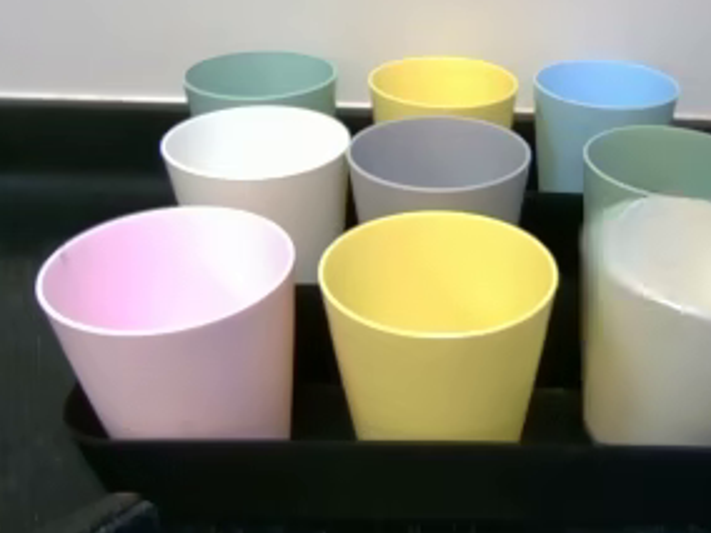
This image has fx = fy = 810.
From the viewpoint of this photo, the green cup seen at <674, 176> is 34 centimetres away.
Measured point to point, the point at <53, 141> and the green cup seen at <674, 176> are 35 centimetres apart.
Between the point at <687, 168> and the point at <53, 141>, the more distant from the lens is the point at <53, 141>.
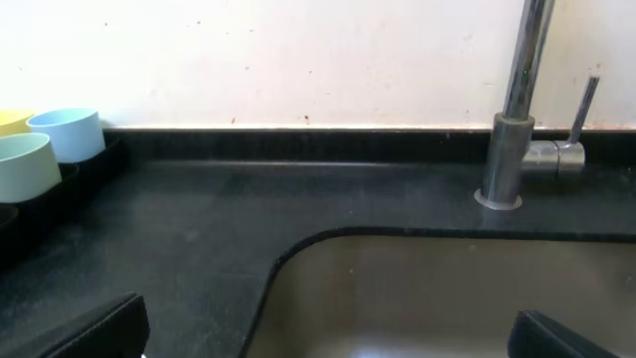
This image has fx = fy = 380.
From the viewpoint of this photo, the tap seen at <523, 83> is 34 centimetres away.
Measured point to point, the point at <265, 313> and the tap seen at <523, 83> are 30 centimetres apart.
Between the point at <207, 220> and the point at <400, 157>, the more distant from the lens is the point at <400, 157>.
